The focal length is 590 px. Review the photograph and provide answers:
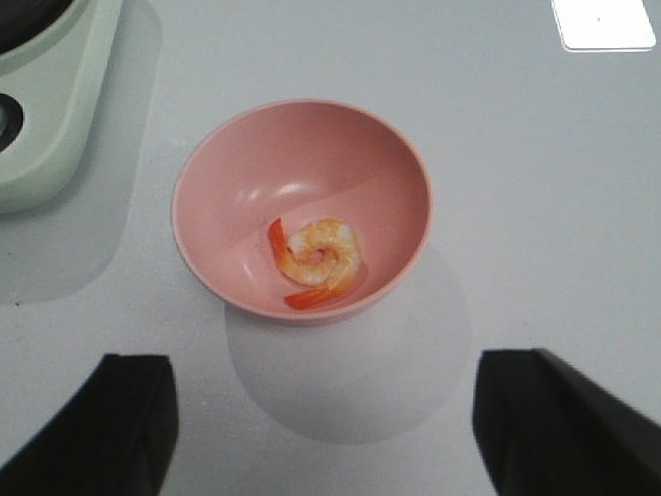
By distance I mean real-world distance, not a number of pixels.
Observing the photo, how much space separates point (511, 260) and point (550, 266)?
0.023 m

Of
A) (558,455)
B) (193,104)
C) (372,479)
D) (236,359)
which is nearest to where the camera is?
(558,455)

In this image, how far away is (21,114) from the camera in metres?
0.334

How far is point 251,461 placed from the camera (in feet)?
0.989

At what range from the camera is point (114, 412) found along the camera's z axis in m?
0.092

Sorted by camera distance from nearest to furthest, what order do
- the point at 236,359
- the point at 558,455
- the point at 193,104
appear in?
the point at 558,455 → the point at 236,359 → the point at 193,104

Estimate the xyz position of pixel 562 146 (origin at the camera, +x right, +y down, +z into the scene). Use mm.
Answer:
(153, -67, 396)

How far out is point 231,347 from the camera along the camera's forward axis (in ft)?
1.086

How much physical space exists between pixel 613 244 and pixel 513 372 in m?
0.291

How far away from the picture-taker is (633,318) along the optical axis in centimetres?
33.7

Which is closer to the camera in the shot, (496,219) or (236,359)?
(236,359)

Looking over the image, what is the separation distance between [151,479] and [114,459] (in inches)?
0.62

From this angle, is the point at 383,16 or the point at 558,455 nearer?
the point at 558,455

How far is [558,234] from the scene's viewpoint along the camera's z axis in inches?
14.30

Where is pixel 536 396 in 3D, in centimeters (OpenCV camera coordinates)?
(3.3, 2.4, 9.8)

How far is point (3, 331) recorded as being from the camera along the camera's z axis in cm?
33.6

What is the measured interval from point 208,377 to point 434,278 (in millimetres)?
140

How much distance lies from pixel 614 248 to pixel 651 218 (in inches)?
1.34

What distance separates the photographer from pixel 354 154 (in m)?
0.352

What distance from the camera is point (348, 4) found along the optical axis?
46.7cm

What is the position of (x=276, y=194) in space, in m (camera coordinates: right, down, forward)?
(-0.033, -0.033, 0.360)

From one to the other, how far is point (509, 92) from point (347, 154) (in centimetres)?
14.3

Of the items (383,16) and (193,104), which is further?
(383,16)
